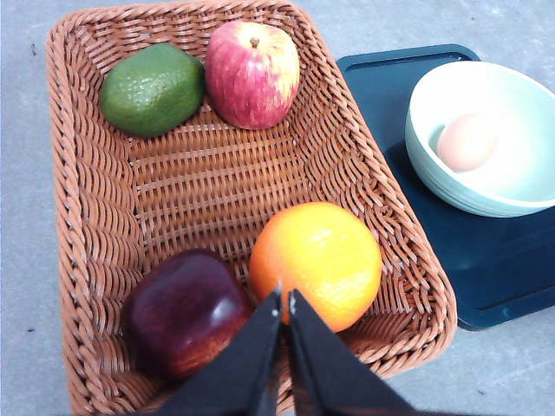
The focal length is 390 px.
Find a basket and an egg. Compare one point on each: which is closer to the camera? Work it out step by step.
Basket: at (140, 201), depth: about 28.1 cm
Egg: at (469, 139), depth: about 33.8 cm
Compare the depths: 28.1 < 33.8
Closer: basket
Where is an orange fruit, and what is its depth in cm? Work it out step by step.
Pixel: (315, 249)
Edge pixels: (252, 253), (380, 275)
Size in pixels = sqrt((380 - 252)^2 + (275 - 253)^2) = 130 px
Actual size: about 7.3 cm
Depth = focal length * actual size / size in pixels = 390 * 7.3 / 130 = 21.9 cm
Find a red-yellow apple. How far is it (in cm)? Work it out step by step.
Pixel: (251, 56)
Edge pixels: (252, 22), (252, 128)
Size in pixels = 128 - 22 = 106 px
Actual size: about 7.6 cm
Depth = focal length * actual size / size in pixels = 390 * 7.6 / 106 = 28.0 cm
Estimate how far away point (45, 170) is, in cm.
29.6
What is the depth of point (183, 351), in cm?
18.9
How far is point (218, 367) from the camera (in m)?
0.082
